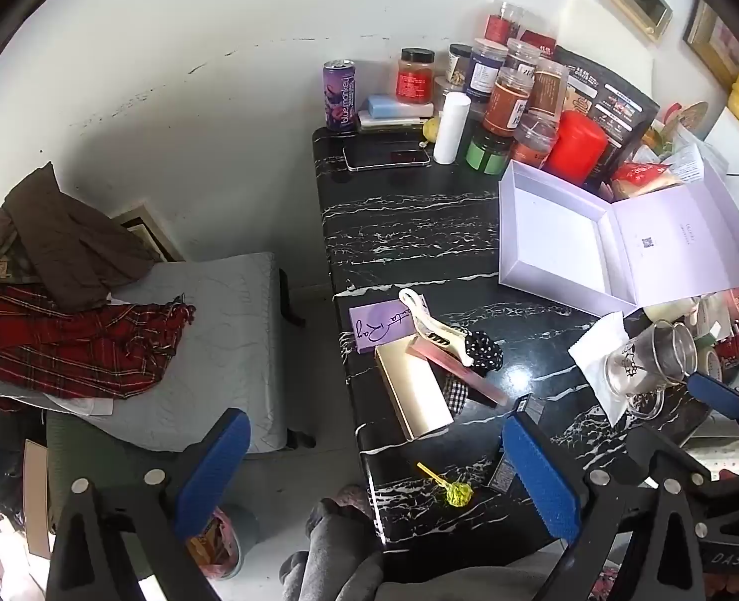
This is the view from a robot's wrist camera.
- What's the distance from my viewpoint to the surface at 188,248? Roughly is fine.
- 77cm, roughly.
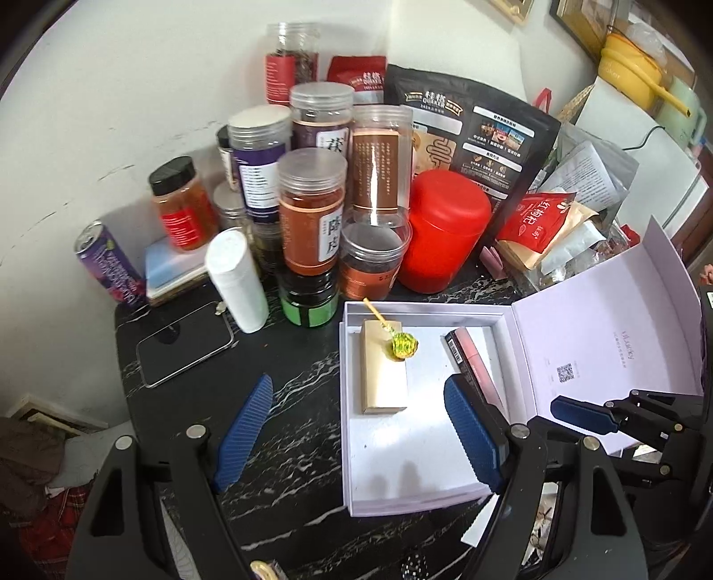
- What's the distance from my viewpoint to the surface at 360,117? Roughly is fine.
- 21cm, roughly.
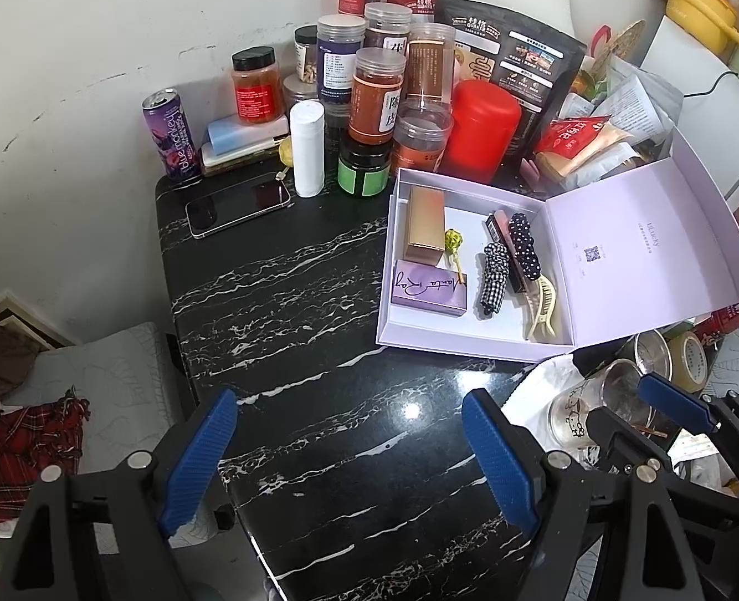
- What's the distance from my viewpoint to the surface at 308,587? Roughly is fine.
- 24cm, roughly.
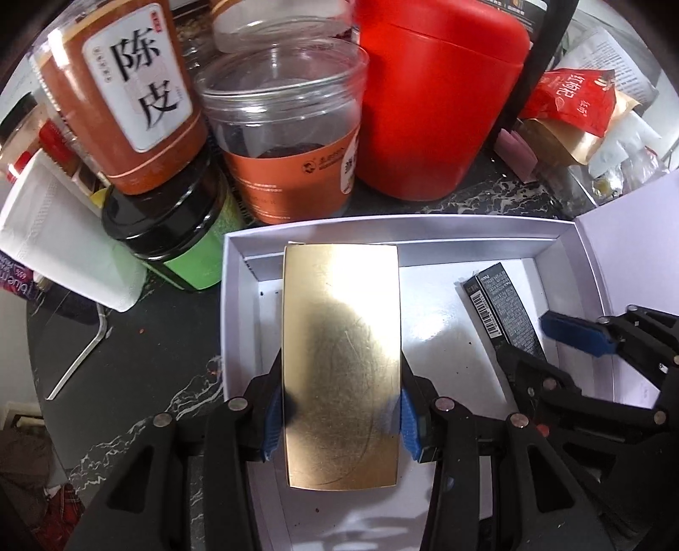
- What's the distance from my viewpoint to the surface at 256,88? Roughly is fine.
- 7cm, roughly.
